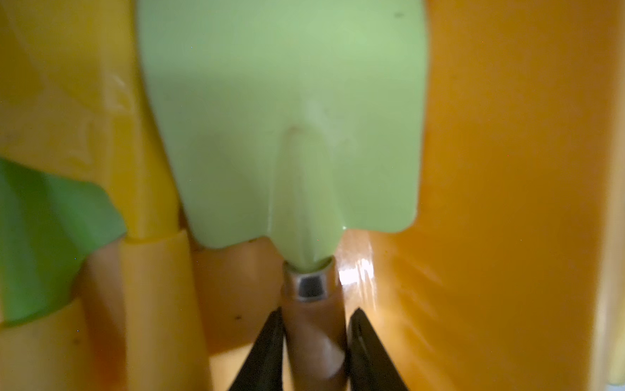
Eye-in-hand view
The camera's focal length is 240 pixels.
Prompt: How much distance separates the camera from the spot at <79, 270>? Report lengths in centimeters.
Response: Approx. 7 cm

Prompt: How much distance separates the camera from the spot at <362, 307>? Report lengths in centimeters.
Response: Approx. 10 cm

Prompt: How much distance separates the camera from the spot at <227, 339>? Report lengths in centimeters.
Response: Approx. 9 cm

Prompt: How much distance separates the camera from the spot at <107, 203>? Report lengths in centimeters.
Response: Approx. 7 cm

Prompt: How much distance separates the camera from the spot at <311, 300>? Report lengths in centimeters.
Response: Approx. 7 cm

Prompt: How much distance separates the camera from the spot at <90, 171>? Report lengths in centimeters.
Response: Approx. 6 cm

